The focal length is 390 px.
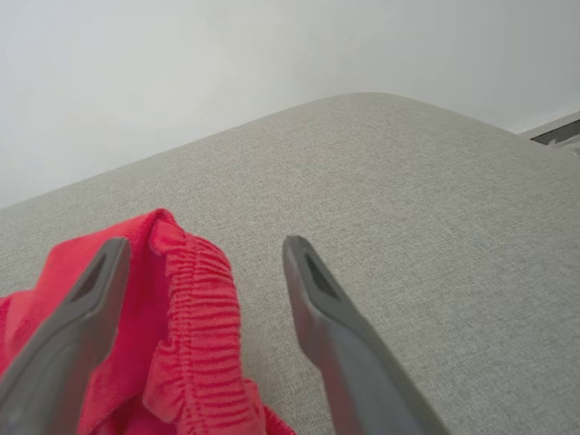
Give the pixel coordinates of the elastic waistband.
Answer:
(195, 335)

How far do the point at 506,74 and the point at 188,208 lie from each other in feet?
2.223

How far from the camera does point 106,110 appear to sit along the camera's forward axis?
0.494m

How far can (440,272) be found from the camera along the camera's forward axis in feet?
0.724

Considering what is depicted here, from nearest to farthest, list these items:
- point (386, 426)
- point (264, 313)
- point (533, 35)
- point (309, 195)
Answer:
point (386, 426), point (264, 313), point (309, 195), point (533, 35)

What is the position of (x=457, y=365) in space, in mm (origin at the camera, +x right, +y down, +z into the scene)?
(70, 62, 179)

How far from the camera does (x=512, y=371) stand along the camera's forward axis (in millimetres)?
174

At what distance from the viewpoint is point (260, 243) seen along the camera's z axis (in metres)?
0.254

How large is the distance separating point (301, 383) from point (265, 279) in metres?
0.065

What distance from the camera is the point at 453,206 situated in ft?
0.872

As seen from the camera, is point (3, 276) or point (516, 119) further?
point (516, 119)

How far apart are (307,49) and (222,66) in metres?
0.130

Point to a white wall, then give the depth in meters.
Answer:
(109,20), 0.445 meters

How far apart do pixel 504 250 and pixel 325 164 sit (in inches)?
5.67

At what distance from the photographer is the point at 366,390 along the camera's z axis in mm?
70

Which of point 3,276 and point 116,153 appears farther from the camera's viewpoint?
point 116,153

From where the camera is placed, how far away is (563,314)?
19.4 cm

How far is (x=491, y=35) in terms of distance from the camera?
681 mm

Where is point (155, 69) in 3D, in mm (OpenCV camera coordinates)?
(-181, -201, 496)
